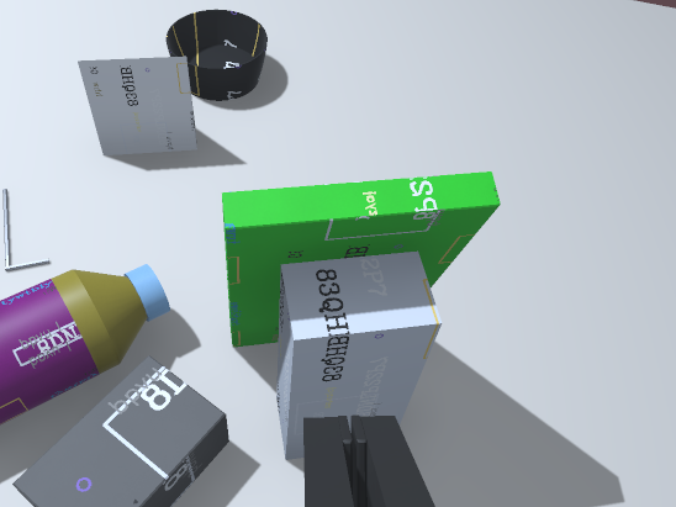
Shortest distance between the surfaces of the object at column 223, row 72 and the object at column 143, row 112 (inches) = 1.3
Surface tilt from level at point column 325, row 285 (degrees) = 0
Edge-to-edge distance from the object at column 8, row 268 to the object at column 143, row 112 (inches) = 2.7
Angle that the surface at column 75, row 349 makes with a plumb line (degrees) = 34
